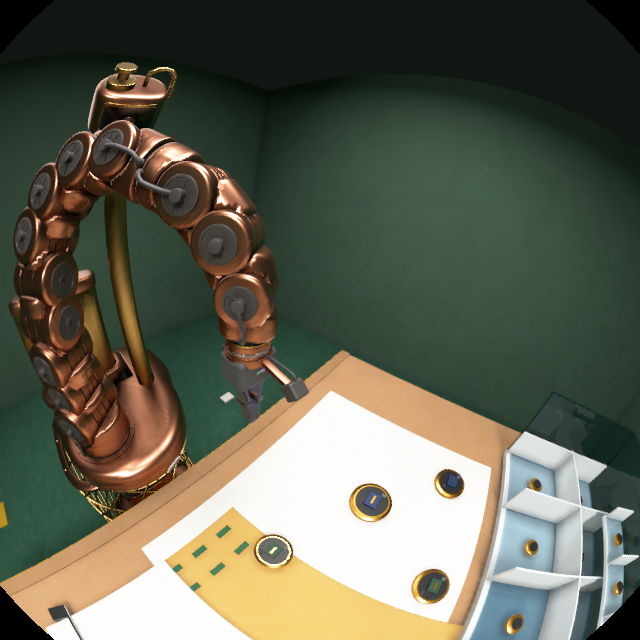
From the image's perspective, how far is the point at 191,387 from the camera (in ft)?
5.191

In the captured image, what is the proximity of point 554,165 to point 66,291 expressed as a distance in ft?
7.276

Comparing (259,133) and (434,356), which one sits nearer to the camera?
(434,356)

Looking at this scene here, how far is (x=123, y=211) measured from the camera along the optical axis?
1.190ft

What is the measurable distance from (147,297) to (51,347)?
6.294 ft

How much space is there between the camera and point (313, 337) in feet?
7.942

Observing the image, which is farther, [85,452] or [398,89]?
[398,89]

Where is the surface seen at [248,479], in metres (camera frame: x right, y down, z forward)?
(-0.163, 0.363, 0.475)

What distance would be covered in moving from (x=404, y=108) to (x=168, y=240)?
2146mm

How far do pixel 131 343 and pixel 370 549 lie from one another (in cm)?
70.6

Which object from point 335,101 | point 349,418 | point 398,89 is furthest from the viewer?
point 335,101

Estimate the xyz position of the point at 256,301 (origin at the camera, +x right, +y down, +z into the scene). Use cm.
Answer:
(-6.8, -2.0, 26.3)

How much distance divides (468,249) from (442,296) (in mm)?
396

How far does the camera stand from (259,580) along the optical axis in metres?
0.270

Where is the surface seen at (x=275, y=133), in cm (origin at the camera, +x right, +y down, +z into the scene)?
(-43.4, -181.7, 194.5)

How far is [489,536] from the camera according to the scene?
0.344m

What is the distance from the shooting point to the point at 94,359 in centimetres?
34.4

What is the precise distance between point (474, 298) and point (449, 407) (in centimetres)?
109.5

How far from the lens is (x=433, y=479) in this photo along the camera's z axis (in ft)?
1.686

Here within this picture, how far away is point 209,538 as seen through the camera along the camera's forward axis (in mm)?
326

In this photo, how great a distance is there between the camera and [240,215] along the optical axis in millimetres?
233

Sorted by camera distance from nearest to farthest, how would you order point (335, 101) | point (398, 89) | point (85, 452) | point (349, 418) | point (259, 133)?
point (85, 452) < point (349, 418) < point (398, 89) < point (335, 101) < point (259, 133)

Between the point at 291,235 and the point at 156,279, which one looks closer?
the point at 156,279
